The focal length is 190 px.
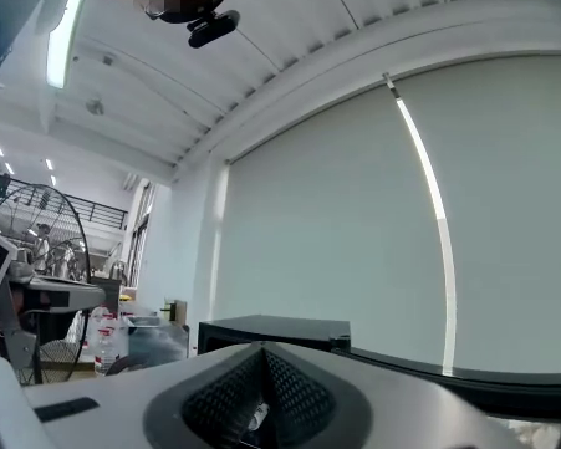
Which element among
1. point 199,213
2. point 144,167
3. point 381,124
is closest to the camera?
point 381,124

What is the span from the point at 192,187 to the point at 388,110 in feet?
7.48

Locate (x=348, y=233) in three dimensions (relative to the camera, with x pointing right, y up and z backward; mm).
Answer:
(433, -48, -1160)

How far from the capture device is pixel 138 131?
2.07 metres

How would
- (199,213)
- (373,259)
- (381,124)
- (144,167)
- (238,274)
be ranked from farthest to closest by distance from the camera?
(144,167) → (199,213) → (238,274) → (381,124) → (373,259)

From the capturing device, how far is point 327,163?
1429 millimetres

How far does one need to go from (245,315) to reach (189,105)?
7.596 ft

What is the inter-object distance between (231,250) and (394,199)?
56.93 inches

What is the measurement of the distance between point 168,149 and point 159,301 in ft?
7.35

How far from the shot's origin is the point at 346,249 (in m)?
1.14

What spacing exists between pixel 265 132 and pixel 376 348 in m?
2.09

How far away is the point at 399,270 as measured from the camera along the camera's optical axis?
91.1 cm

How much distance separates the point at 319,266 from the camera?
1206 mm

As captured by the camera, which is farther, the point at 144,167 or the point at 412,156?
the point at 144,167

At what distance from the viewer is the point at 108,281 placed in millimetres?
2101

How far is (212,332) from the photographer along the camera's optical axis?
0.43 meters

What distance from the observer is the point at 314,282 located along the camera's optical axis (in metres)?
1.19

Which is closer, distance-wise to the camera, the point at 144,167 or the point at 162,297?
the point at 162,297

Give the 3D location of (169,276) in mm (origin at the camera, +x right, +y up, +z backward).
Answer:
(-1399, -629, -2054)

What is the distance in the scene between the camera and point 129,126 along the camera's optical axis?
195.5 cm

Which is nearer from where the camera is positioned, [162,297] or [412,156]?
[412,156]

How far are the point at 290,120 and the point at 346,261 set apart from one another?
1.45 metres

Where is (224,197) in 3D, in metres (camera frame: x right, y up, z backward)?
(-0.661, 0.338, -2.184)
